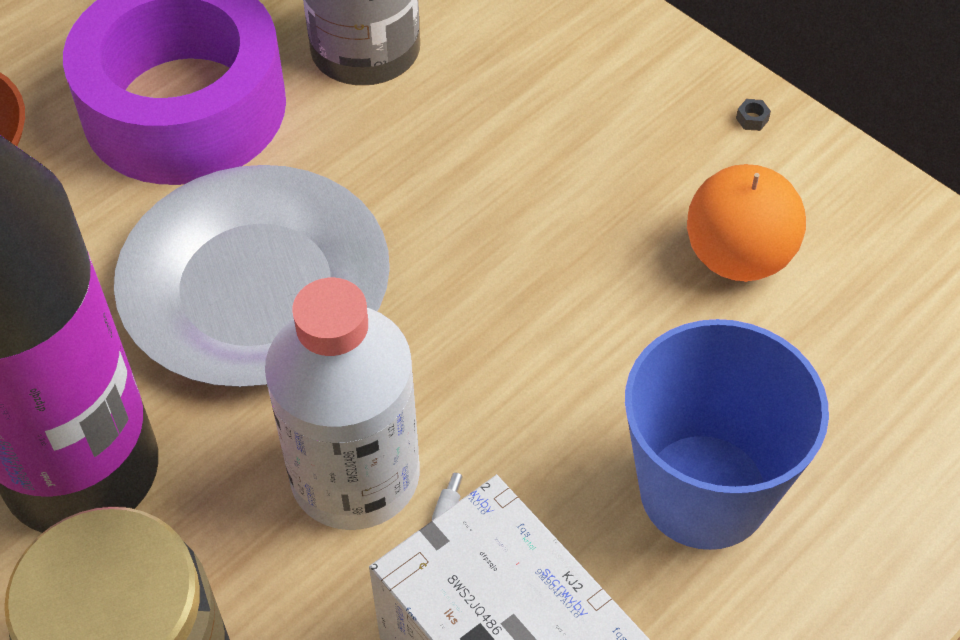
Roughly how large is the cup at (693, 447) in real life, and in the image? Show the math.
Real size: about 10.1 cm
Endpoints: (645, 509), (781, 337)
Size in the image = sqrt((781 - 645)^2 + (509 - 337)^2) = 219 px
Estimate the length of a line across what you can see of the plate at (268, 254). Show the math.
Real size: about 13.9 cm
Endpoints: (135, 342), (356, 197)
Size in the image = sqrt((356 - 135)^2 + (342 - 197)^2) = 264 px
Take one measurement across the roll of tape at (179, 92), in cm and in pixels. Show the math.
Real size: about 11.4 cm
Endpoints: (71, 92), (284, 92)
Size in the image = 284 - 71 = 213 px
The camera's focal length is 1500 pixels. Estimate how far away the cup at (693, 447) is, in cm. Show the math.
Distance from the camera = focal length * real size / size in the image = 1500 * 10.1 / 219 = 69.2 cm
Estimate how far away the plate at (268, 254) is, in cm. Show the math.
Distance from the camera = focal length * real size / size in the image = 1500 * 13.9 / 264 = 79.0 cm
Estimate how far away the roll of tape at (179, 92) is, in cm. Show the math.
Distance from the camera = focal length * real size / size in the image = 1500 * 11.4 / 213 = 80.3 cm
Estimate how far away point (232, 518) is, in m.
0.705
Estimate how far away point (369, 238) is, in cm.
78.1
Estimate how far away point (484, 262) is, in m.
0.789
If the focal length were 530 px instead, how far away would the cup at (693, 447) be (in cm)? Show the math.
Distance from the camera = focal length * real size / size in the image = 530 * 10.1 / 219 = 24.4 cm
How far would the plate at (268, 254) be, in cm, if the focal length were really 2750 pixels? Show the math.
Distance from the camera = focal length * real size / size in the image = 2750 * 13.9 / 264 = 144.8 cm
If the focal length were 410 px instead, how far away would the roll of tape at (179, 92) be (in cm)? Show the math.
Distance from the camera = focal length * real size / size in the image = 410 * 11.4 / 213 = 21.9 cm
